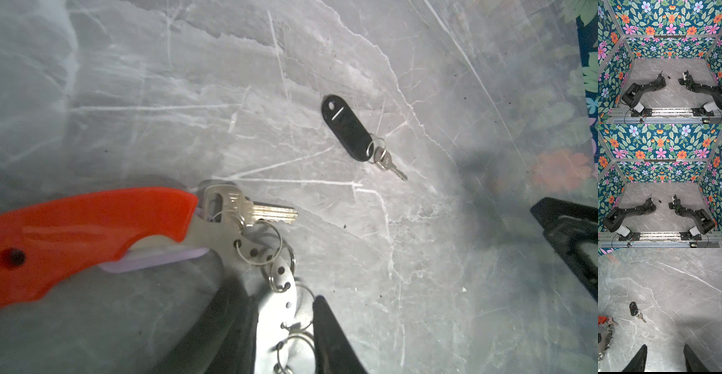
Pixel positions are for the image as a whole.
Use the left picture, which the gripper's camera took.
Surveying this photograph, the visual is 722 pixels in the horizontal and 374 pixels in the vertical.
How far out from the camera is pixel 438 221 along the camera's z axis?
0.18 metres

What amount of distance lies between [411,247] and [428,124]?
0.334ft

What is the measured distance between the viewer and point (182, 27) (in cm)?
10.6

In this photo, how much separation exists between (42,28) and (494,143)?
0.36 meters

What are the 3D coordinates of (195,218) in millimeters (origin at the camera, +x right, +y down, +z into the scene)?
(-43, 13, 98)

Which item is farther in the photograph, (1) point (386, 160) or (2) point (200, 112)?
(1) point (386, 160)

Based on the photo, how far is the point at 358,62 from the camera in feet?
0.51

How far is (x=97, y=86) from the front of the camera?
0.09 metres

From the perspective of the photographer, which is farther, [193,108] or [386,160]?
[386,160]

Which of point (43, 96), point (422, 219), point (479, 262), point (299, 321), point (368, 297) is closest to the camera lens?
point (43, 96)

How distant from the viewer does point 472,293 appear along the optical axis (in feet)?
0.63

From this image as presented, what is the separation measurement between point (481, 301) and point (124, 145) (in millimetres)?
304

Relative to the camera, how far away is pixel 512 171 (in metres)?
0.24

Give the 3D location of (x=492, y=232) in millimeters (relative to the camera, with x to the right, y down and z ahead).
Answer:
(213, 42, 215)

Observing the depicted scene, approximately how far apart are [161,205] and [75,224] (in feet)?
0.09

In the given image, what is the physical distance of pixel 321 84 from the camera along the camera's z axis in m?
0.14

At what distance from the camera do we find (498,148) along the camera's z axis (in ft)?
0.77
